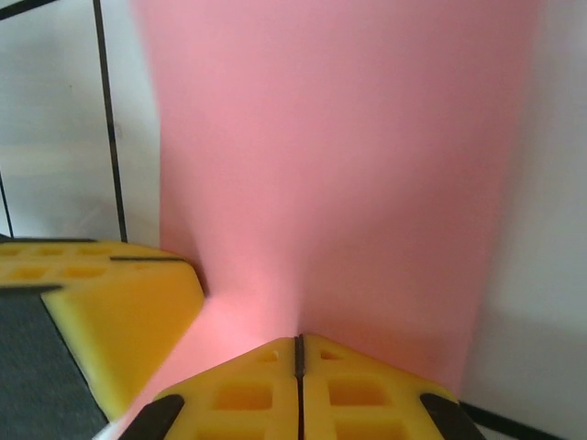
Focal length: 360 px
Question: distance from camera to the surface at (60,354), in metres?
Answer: 0.080 metres

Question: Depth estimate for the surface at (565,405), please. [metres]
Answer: 0.065 metres

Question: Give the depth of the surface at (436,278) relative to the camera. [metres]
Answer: 0.072 metres

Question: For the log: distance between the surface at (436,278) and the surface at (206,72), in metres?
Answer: 0.074 metres

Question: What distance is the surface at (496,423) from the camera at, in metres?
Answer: 0.072 metres

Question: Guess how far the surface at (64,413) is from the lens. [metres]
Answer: 0.082 metres

